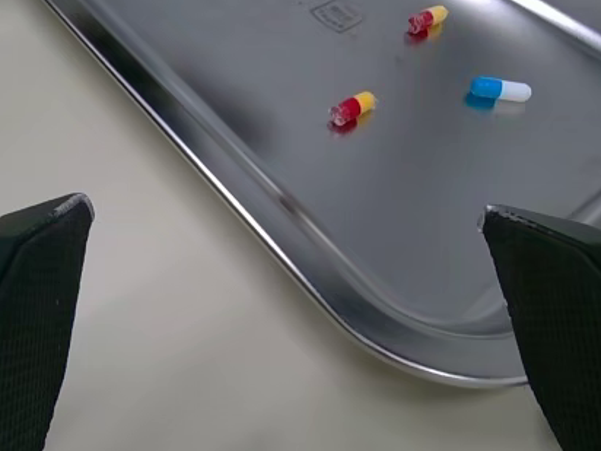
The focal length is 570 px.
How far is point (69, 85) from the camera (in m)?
0.222
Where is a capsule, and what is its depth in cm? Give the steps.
Pixel: (489, 88)
Endpoints: (472, 84), (529, 94)
Size in the image = sqrt((529 - 472)**2 + (94 - 84)**2) = 58 px
True size ~ 2.3 cm
Distance from the camera = focal length * true size / size in the image = 570 * 2.3 / 58 = 22.6 cm
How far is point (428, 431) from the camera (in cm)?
14.7
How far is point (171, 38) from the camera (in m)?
0.239
